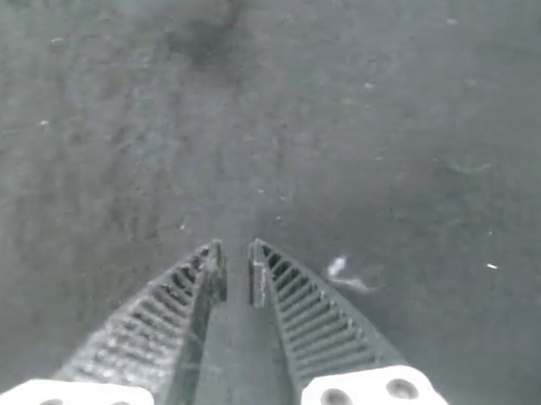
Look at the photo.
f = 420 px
Please report the distance between the lens and the spot at column 303, row 170.

About 13.9 cm.

I'd like the distance from the camera to the worktop at column 390, row 94.

Somewhere near 13.8 cm.

Could you work out the distance between the spot at column 258, row 145 and the worktop at column 390, row 94?

It comes to 4.6 cm.

What depth does the camera see the spot at column 349, row 120 at?

13.9 cm.

depth from camera for the spot at column 506, row 292

Roughly 13.4 cm.

The spot at column 258, row 145 is how far from the camera?

14.0 cm or so.

